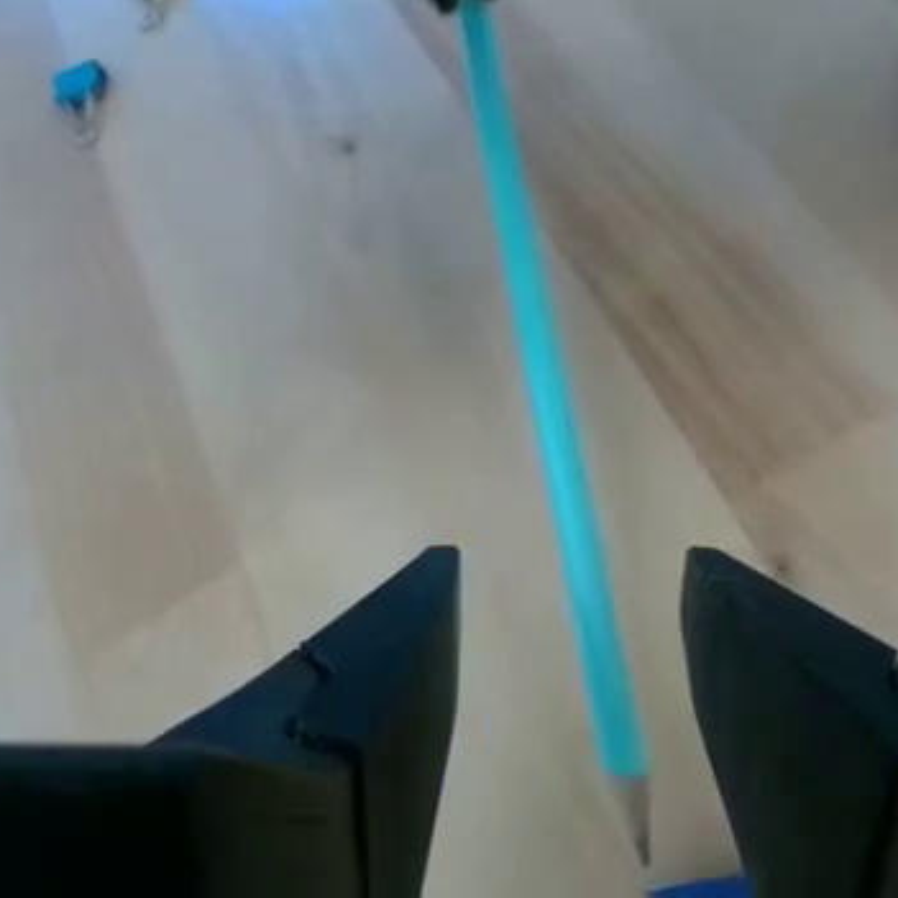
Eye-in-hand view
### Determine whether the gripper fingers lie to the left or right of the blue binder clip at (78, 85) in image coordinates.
right

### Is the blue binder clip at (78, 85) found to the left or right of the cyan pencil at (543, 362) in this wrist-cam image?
left

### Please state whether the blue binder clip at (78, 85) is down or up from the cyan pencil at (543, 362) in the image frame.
up

